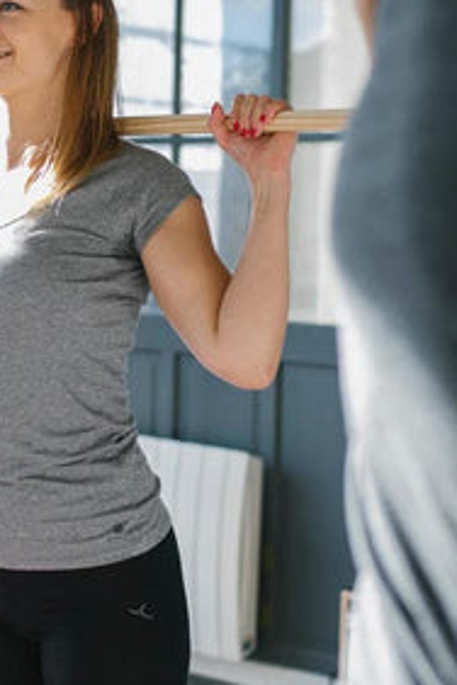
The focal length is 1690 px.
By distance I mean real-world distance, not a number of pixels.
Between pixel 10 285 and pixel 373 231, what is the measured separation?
4.04 feet

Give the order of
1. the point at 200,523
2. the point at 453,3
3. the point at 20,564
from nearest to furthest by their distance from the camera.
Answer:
the point at 453,3
the point at 20,564
the point at 200,523

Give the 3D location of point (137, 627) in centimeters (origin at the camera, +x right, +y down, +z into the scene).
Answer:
(-10, 31, 184)

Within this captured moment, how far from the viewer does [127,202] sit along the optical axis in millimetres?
1904

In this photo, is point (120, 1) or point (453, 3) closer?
point (453, 3)

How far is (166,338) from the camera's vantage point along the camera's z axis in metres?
4.56

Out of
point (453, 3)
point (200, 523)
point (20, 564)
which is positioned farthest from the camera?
point (200, 523)

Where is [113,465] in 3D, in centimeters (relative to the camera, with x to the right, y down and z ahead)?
(-13, 14, 190)

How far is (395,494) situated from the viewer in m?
0.70

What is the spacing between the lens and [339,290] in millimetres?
742

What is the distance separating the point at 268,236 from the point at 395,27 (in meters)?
1.15

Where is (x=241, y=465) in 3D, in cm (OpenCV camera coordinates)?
(3, 31, 427)

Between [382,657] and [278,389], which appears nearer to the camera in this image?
[382,657]

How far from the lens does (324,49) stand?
165 inches

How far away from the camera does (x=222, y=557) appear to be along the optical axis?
425 centimetres

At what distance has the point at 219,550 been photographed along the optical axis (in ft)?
14.0

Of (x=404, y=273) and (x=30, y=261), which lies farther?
(x=30, y=261)

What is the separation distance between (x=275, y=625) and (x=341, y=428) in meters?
0.55

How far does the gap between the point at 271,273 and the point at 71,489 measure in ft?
1.07

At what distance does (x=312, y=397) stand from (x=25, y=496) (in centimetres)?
243

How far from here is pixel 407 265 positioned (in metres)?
0.67

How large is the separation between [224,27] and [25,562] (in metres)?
2.78

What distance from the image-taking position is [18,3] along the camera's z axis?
202 centimetres
